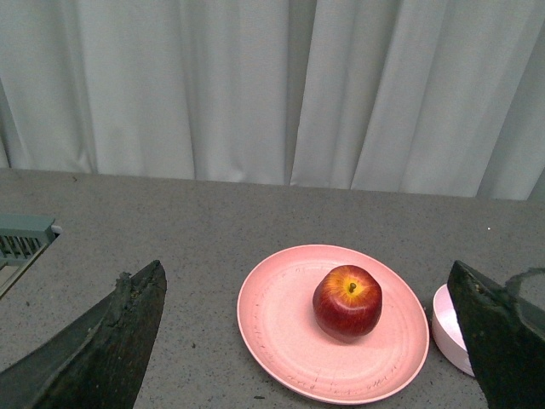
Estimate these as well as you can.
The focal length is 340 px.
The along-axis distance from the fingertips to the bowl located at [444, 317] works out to 8.4 inches.
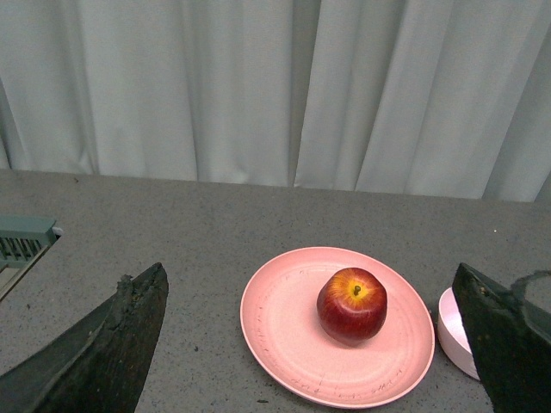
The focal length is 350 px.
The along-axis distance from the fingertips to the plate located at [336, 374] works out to 6.0 inches.
